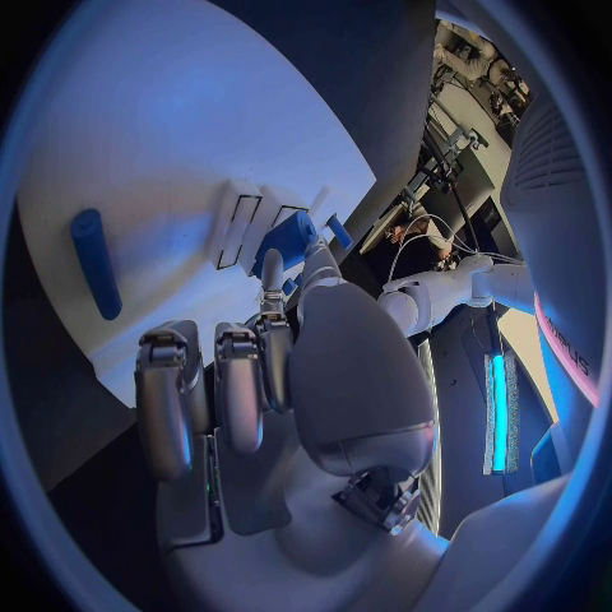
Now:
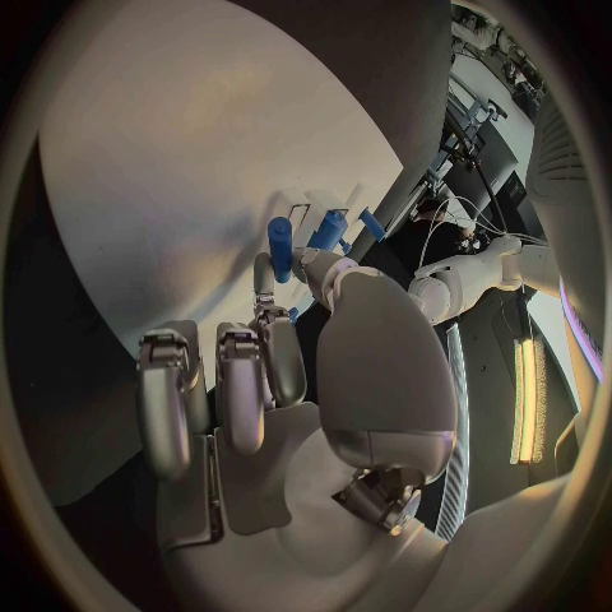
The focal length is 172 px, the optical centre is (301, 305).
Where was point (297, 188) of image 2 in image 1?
[250, 179]
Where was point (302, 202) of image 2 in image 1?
[252, 193]
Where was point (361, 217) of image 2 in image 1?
[328, 224]
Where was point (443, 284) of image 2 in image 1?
[411, 299]
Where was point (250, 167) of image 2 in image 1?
[196, 151]
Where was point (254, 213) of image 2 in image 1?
[201, 201]
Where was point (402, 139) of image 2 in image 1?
[375, 149]
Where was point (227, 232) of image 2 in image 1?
[172, 218]
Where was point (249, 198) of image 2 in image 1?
[195, 184]
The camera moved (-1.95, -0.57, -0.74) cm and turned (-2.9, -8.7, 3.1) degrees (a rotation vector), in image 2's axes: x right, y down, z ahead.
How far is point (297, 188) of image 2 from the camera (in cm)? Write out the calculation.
Same point in image 1: (250, 179)
Lens distortion: too large to triangulate
Depth by eye ≈ 10.9 cm
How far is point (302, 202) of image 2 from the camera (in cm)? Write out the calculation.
Same point in image 1: (252, 193)
Lens distortion: too large to triangulate
Depth by eye ≈ 10.5 cm
